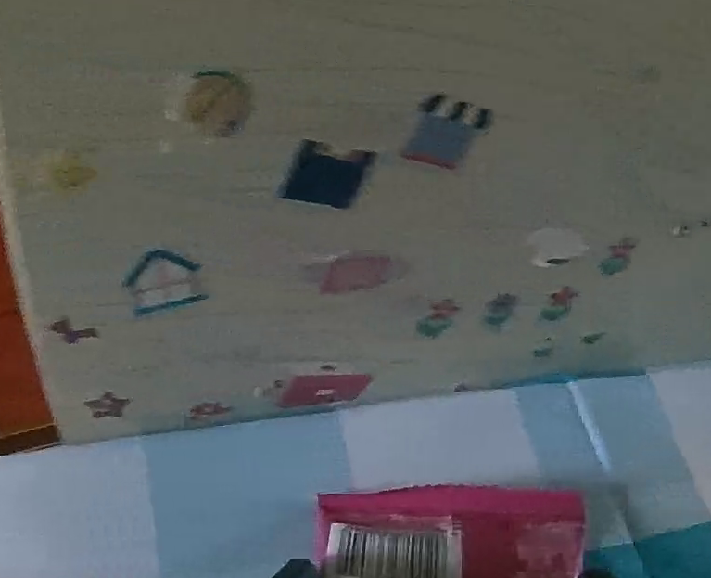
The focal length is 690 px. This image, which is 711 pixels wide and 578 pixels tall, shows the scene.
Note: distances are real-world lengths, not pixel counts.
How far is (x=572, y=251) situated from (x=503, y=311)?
0.025 metres

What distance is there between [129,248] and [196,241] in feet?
0.046

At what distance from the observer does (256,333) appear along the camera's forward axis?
16.6 cm

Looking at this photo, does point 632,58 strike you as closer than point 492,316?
Yes

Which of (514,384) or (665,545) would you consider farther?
(514,384)

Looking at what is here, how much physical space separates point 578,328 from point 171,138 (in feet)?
0.442

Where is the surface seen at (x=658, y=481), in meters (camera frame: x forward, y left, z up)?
(0.191, -0.093, -0.058)

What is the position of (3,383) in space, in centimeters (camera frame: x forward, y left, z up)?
(38.3, 21.9, -4.8)

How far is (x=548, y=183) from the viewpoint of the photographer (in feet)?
0.510

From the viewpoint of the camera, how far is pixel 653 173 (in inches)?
6.35

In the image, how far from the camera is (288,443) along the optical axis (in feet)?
0.598

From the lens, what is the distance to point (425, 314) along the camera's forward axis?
0.583 feet

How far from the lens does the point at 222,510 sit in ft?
0.543

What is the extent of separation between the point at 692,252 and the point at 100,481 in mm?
179

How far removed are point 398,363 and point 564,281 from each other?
0.168ft

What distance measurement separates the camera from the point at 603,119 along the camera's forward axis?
14.5cm

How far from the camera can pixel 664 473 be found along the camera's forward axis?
0.194 metres

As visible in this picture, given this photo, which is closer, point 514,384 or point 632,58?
point 632,58

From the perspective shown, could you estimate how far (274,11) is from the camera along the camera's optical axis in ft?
0.362

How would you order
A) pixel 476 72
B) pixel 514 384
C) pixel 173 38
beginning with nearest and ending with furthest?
pixel 173 38
pixel 476 72
pixel 514 384

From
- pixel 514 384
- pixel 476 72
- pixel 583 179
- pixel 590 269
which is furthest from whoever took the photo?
pixel 514 384

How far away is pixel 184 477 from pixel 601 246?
12.6cm

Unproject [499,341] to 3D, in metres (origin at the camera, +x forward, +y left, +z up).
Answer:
(0.195, -0.041, -0.015)
